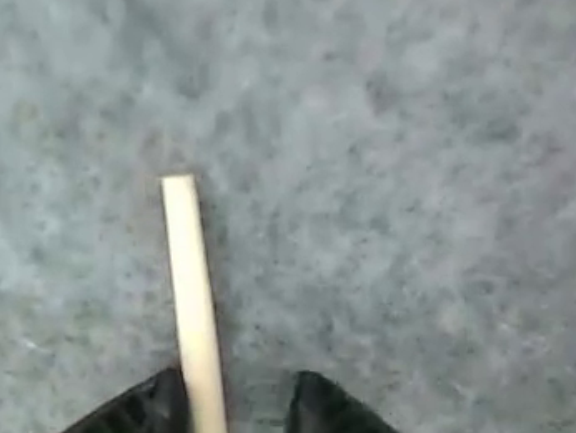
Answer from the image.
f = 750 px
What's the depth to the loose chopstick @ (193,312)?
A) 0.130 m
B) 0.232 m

A)

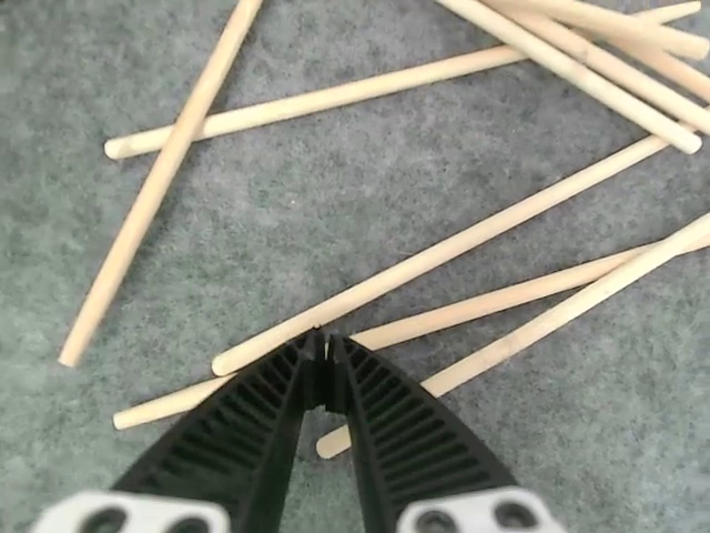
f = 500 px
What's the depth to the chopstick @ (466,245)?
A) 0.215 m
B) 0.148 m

B)

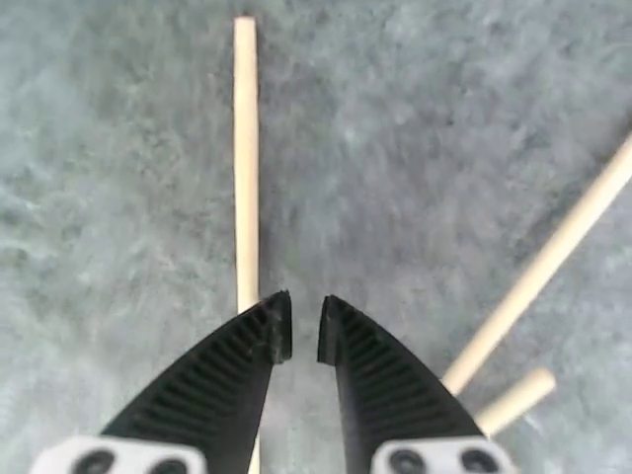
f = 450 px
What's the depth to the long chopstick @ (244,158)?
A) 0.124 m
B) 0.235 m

A)

